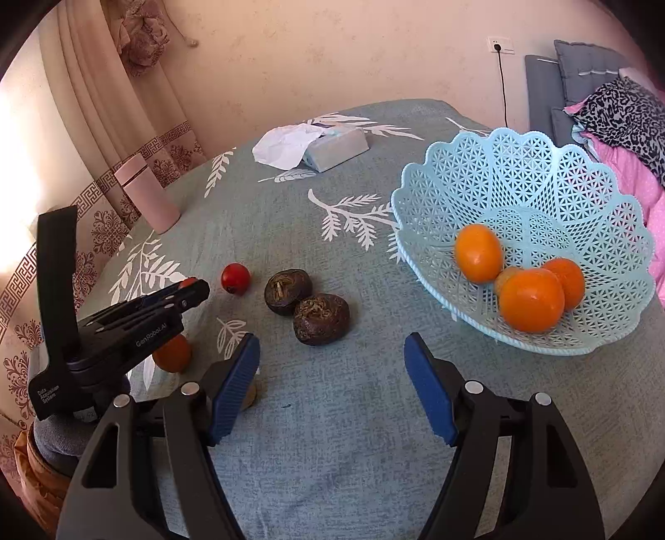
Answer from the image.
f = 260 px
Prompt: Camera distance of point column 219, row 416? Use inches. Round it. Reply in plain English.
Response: Around 3 inches.

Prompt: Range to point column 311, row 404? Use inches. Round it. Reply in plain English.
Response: Somewhere near 6 inches.

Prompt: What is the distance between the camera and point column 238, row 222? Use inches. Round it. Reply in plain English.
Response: Somewhere near 13 inches.

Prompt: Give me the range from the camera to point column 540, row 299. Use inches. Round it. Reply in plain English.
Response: Estimated at 4 inches.

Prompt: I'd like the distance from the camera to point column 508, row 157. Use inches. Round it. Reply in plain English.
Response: Close to 7 inches.

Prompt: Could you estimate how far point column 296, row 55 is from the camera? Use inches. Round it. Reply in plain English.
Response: The camera is 30 inches from point column 296, row 55.

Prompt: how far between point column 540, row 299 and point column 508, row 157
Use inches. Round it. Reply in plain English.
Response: roughly 7 inches

